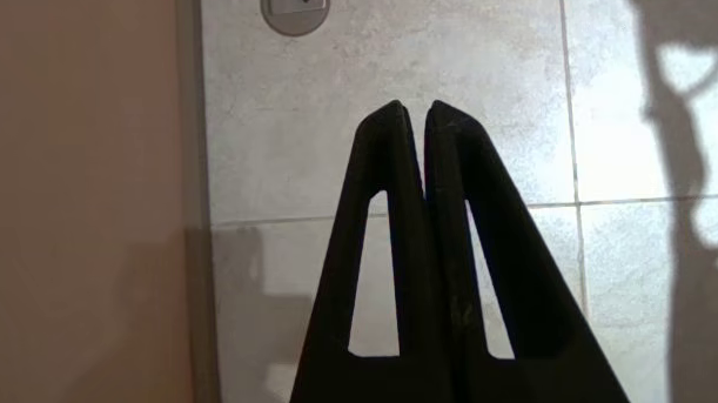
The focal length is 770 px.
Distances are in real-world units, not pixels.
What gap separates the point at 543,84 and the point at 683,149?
12.3 cm

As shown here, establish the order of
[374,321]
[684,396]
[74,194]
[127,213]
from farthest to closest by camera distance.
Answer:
[374,321]
[684,396]
[127,213]
[74,194]

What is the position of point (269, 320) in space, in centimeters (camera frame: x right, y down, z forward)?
(-7.6, 9.7, 63.9)

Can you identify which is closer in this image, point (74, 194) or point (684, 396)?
point (74, 194)

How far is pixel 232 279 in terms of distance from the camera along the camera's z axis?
2.103ft

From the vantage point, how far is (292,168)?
2.092 ft

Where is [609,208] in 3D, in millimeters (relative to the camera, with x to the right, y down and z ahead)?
(201, 5, 619)

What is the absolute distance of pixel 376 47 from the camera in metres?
0.633

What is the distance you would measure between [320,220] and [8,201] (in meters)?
0.323

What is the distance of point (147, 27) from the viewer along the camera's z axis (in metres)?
0.523

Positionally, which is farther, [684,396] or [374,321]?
[374,321]

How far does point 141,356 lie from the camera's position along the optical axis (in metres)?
0.491

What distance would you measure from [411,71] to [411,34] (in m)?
0.031

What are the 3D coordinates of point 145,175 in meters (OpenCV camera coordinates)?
(-0.145, -0.018, 0.511)

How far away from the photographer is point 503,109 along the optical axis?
2.054 feet

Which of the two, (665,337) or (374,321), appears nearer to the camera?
(665,337)

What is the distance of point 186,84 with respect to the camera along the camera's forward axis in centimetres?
59.7

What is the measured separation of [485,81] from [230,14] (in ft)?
0.730

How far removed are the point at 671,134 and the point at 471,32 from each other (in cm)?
18.1

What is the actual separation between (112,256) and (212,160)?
202mm

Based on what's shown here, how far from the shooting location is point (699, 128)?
614mm

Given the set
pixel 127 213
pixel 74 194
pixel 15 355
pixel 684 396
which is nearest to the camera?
pixel 15 355

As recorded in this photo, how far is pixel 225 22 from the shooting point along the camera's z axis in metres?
0.642
